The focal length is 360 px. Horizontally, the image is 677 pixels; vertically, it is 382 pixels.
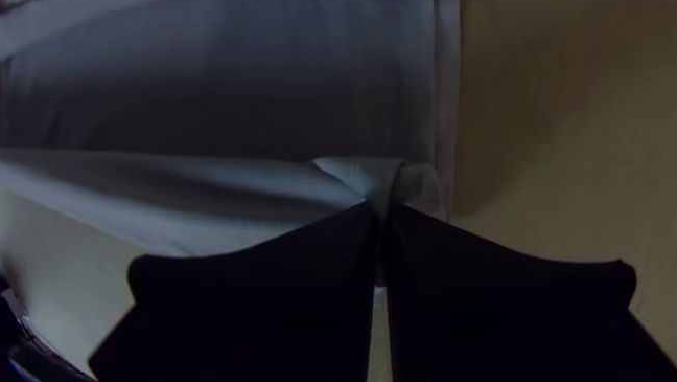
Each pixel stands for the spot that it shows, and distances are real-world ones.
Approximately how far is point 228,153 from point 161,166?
40mm

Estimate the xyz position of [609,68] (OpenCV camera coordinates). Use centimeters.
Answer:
(14.2, -5.8, 14.1)

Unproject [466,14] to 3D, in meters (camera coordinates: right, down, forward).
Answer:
(0.060, -0.083, 0.148)

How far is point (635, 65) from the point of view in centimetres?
13.6

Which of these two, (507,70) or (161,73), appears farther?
(161,73)

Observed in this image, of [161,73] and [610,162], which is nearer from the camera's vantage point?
[610,162]

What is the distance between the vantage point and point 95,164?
7.91 inches

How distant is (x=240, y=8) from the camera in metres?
0.165

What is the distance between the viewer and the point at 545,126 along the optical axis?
15.9 centimetres

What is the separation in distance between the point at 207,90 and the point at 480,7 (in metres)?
0.150

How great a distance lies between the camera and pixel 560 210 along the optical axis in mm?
173

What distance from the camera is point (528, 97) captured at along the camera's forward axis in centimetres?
15.6

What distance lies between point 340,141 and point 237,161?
0.053 meters

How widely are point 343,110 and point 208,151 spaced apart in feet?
0.273

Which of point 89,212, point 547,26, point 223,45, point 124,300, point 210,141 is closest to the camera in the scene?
point 547,26

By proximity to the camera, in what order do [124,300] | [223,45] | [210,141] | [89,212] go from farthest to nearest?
[124,300], [89,212], [210,141], [223,45]

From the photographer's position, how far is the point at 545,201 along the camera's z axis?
0.173 meters

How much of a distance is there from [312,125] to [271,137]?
2.4cm

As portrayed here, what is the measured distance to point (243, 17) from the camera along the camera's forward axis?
0.166 meters

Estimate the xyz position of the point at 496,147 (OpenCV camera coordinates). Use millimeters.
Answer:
(79, -20, 168)

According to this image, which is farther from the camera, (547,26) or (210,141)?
(210,141)

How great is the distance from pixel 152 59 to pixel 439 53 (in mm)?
165

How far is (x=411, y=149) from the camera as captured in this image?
0.175 metres
